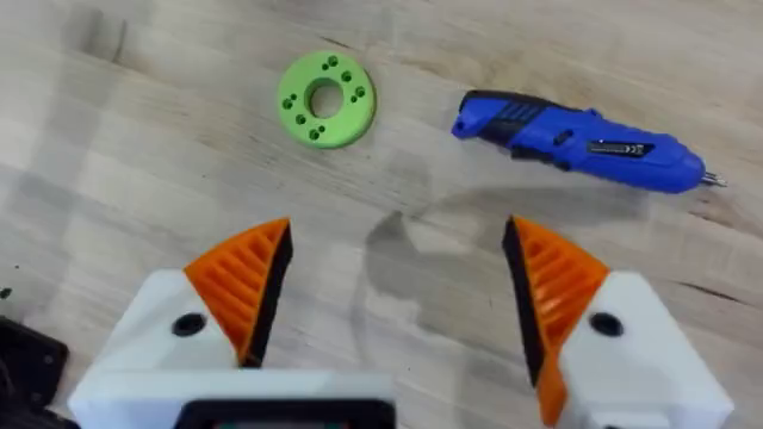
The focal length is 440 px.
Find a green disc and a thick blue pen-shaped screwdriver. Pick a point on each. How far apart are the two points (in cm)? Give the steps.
Green disc: at (324, 67), depth ~ 40.2 cm
Thick blue pen-shaped screwdriver: at (563, 136), depth ~ 34.9 cm
Offset across the image ~ 21.1 cm
Depth offset = 40.2 - 34.9 = 5.3 cm
Straight-line distance = sqrt(offset across the image**2 + depth offset**2) = sqrt(21.1**2 + 5.3**2) = 21.8 cm
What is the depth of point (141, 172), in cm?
44.1
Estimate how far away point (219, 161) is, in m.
0.431
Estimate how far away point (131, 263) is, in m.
0.443
